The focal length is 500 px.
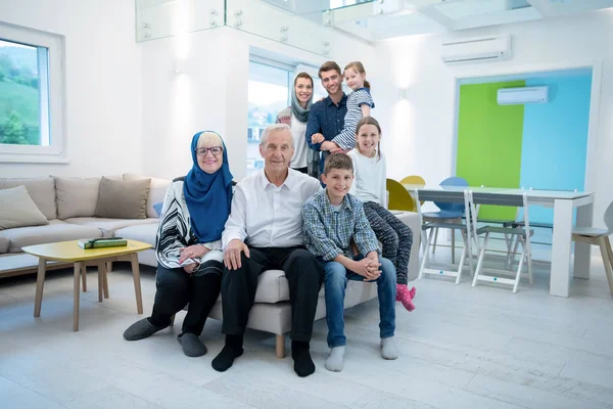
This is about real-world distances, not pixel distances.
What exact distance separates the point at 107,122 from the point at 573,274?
15.8ft

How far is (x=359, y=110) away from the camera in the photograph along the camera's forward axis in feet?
11.0

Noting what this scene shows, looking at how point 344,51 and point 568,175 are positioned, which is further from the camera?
point 568,175

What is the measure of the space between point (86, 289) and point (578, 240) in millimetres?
3835

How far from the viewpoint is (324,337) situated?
109 inches

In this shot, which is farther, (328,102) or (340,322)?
(328,102)

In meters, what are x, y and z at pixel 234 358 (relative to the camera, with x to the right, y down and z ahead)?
(-0.34, 0.73, 2.40)

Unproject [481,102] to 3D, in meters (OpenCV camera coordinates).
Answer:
(2.97, -1.72, 8.56)

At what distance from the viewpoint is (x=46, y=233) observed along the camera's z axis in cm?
382

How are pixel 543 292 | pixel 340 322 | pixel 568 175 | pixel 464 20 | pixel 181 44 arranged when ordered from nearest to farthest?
pixel 340 322
pixel 543 292
pixel 181 44
pixel 464 20
pixel 568 175

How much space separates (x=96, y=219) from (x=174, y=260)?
2347 mm

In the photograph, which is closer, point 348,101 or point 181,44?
point 348,101

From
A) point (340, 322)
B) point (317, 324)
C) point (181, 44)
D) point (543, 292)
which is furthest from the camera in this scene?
point (181, 44)

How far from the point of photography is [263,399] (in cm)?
202

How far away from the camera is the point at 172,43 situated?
527 cm

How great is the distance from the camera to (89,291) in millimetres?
3631

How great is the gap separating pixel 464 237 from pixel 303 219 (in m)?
2.48

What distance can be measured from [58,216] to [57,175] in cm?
56

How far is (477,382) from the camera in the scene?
223 centimetres

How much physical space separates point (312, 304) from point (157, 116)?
380 cm

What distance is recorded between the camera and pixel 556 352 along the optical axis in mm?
2637

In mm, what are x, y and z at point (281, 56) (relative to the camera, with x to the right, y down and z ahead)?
(-288, -1699, 5809)

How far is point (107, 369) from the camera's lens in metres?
2.28
